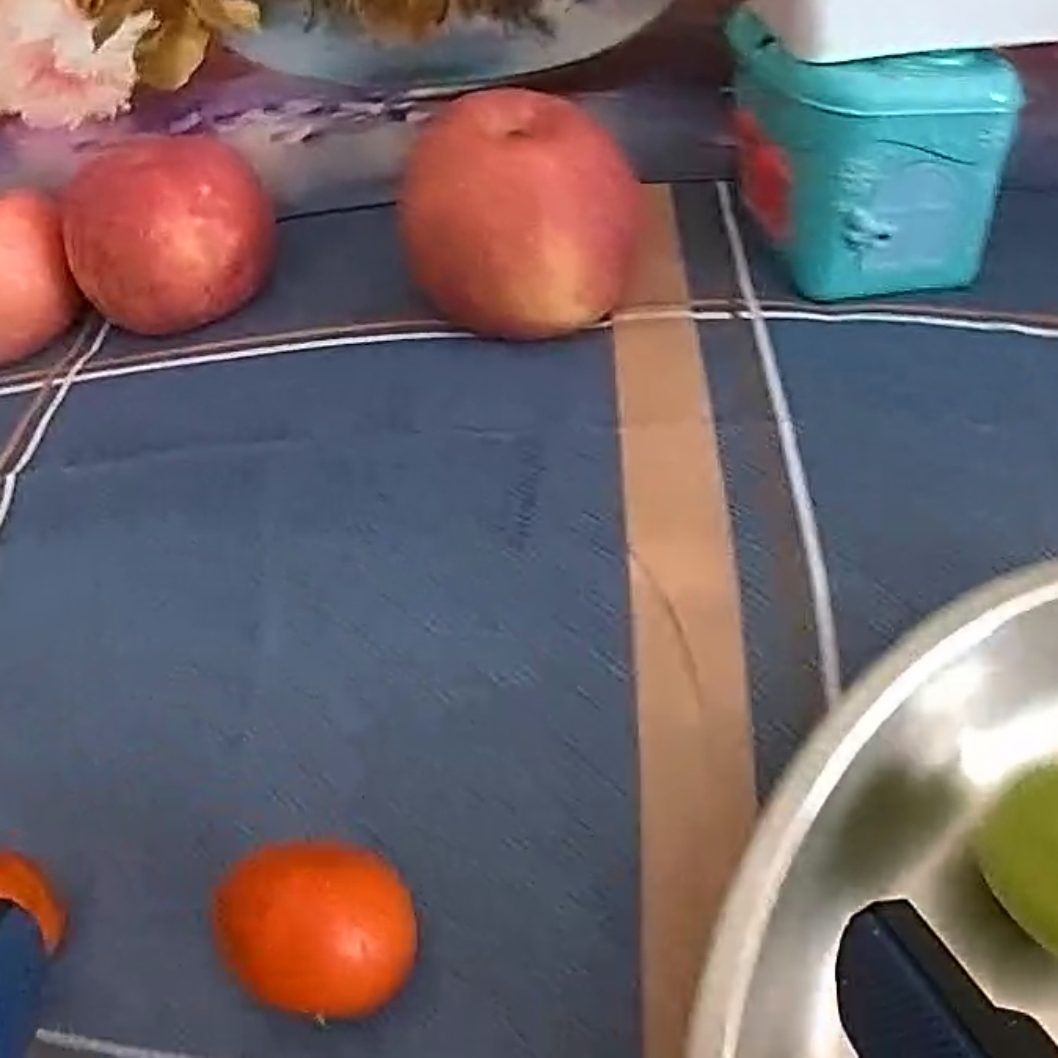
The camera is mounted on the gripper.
Is the orange near (313, 926) narrow enough to go between the gripper's fingers at their full opening of 2 centimetres?
A: Yes
B: No
B

Picture the camera frozen in place: which way must the orange near (313, 926) move to reach the horizontal centre of the image?
A: right
B: left
A

